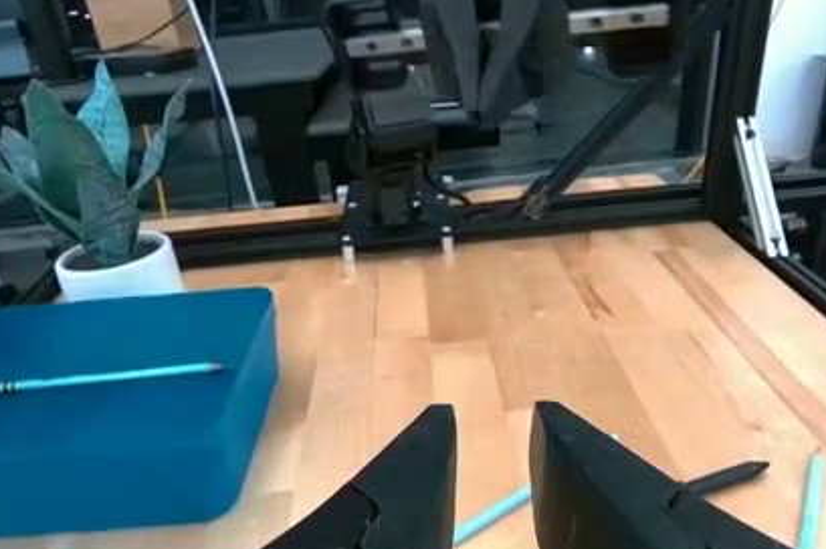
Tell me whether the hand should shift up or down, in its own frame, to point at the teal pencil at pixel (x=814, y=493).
down
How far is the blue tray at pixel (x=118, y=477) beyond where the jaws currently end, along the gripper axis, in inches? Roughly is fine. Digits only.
8
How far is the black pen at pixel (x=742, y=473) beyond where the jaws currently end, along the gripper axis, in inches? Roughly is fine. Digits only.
9
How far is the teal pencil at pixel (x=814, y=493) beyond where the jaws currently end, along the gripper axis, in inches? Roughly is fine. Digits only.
9
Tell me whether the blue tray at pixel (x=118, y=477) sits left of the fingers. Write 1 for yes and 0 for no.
1
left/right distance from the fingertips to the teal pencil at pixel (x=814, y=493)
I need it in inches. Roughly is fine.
8 to the right
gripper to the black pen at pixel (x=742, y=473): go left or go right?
right
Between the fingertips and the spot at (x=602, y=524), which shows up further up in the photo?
the fingertips
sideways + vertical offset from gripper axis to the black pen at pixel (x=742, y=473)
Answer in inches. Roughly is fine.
7 to the right / 6 down
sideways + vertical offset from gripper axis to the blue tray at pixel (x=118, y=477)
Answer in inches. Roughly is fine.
7 to the left / 6 down
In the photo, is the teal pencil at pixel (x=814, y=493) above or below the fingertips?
below
